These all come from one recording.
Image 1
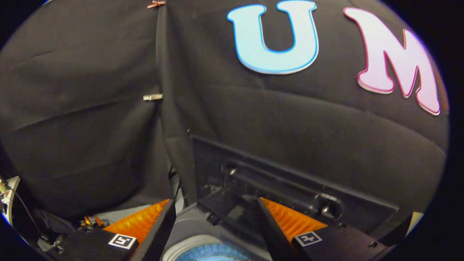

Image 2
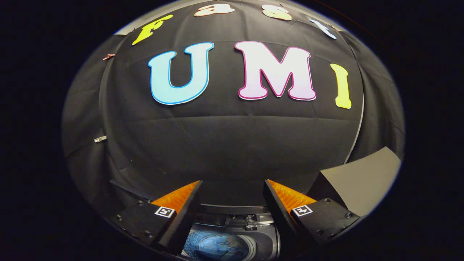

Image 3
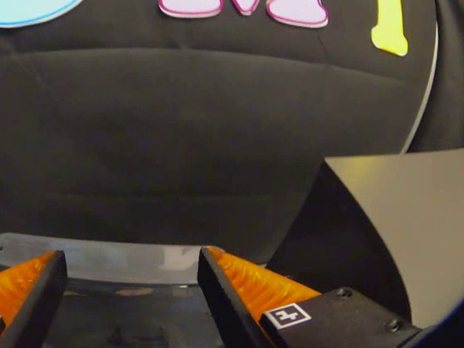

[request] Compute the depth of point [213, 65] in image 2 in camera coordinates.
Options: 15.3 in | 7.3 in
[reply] 15.3 in
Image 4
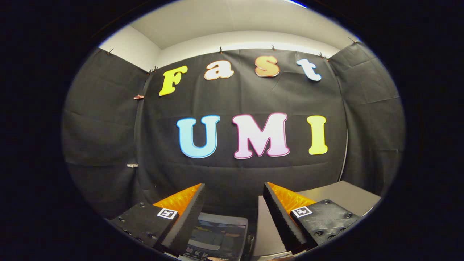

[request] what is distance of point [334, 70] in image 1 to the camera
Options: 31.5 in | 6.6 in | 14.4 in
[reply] 14.4 in
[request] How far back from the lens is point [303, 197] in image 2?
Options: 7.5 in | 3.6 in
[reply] 3.6 in
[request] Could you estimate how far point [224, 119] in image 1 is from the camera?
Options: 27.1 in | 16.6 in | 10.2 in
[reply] 27.1 in
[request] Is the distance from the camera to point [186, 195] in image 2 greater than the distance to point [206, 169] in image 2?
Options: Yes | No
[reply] No
